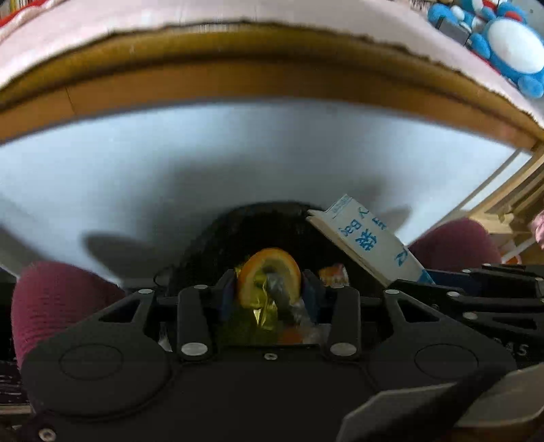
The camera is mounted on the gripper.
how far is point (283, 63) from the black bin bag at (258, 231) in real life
262 millimetres.

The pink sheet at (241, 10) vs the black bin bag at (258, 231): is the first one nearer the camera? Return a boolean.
True

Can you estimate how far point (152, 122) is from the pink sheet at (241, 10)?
133 millimetres.

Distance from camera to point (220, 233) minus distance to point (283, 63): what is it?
191 millimetres.

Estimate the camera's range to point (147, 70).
141 millimetres.

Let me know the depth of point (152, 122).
208 millimetres.

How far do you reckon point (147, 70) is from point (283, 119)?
139 millimetres.

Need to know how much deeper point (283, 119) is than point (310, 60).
87 millimetres.

